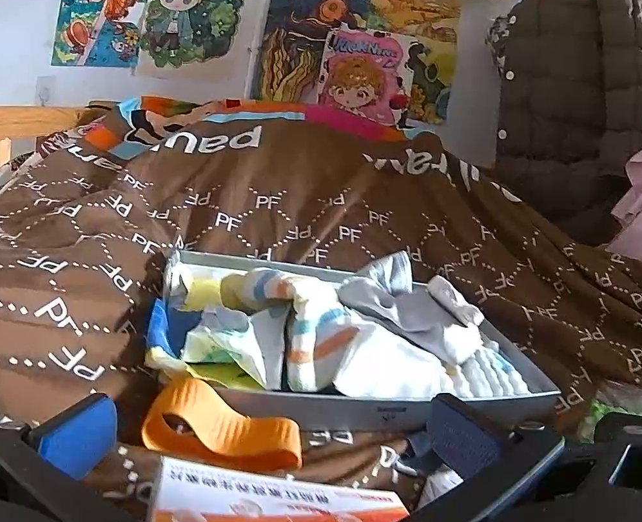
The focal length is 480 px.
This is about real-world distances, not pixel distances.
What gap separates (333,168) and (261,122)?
164 mm

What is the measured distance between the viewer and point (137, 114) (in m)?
0.977

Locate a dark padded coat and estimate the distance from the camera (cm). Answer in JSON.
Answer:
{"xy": [582, 95], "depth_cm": 84.1}

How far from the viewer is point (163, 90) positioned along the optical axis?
3.756ft

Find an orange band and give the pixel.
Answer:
(220, 424)

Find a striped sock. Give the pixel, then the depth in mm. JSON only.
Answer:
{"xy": [317, 334], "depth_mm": 394}

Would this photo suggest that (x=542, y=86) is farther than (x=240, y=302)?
Yes

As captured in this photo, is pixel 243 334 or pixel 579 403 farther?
pixel 579 403

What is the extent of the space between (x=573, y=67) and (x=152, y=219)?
2.834 ft

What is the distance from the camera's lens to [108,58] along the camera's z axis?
1.101 m

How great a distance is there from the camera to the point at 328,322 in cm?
40.2

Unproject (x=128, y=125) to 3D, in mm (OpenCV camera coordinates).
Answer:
(-403, -293, 941)

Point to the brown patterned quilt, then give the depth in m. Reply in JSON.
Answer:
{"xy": [8, 289], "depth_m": 0.268}

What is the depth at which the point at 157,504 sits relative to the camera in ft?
0.553

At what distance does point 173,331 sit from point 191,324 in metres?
0.017

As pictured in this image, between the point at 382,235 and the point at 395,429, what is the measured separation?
1.281 ft

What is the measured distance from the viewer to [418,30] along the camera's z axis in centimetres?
118.1

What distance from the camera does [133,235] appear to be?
1.647ft

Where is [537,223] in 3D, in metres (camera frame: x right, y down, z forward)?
(0.347, -0.062, 0.716)

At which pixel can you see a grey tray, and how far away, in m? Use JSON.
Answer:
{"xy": [330, 405], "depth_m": 0.327}

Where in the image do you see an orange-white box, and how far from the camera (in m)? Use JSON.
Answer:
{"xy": [272, 501], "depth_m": 0.194}

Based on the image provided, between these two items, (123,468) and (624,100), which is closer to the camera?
(123,468)

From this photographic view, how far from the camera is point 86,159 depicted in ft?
2.401
